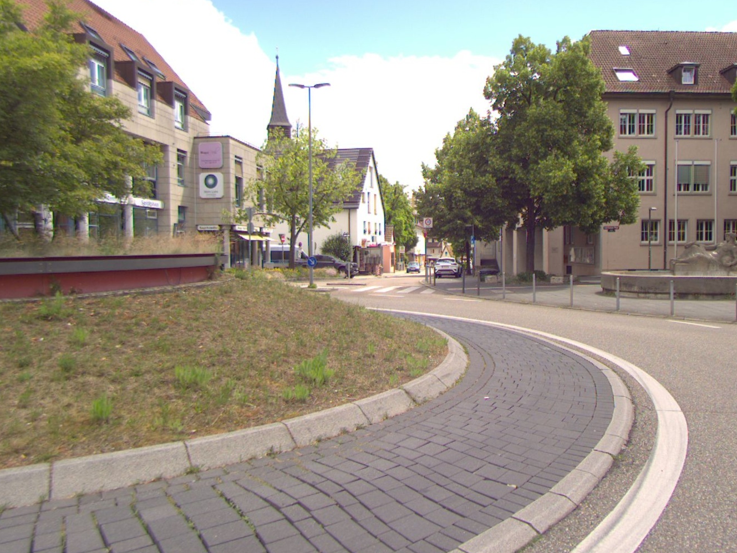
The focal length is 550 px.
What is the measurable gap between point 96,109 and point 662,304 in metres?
15.1

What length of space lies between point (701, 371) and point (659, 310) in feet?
28.0

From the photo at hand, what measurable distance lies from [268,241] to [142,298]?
43.2 meters

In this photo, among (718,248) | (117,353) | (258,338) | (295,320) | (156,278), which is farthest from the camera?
(718,248)

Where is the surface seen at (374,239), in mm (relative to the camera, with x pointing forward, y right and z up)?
(53790, 613, 3455)

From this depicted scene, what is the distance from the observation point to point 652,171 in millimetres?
34643

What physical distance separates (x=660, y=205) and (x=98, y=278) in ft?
119

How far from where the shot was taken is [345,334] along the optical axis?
7.02m

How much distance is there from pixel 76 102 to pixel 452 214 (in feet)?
133

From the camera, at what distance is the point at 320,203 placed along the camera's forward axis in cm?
3712

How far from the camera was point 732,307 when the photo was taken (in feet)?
44.5

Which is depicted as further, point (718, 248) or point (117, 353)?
point (718, 248)

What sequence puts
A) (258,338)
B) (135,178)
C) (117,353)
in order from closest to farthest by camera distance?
(117,353) < (258,338) < (135,178)

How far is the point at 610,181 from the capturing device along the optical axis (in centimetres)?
2827

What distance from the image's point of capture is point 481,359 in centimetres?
756

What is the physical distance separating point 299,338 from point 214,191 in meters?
31.6

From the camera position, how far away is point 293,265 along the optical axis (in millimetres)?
35795

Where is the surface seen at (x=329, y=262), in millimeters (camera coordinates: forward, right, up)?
(41918, -2916, 1052)

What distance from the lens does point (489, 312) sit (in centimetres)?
1386

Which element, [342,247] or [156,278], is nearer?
[156,278]

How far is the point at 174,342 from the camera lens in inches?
217

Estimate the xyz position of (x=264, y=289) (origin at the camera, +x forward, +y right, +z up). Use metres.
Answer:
(8.30, -1.53, -0.18)
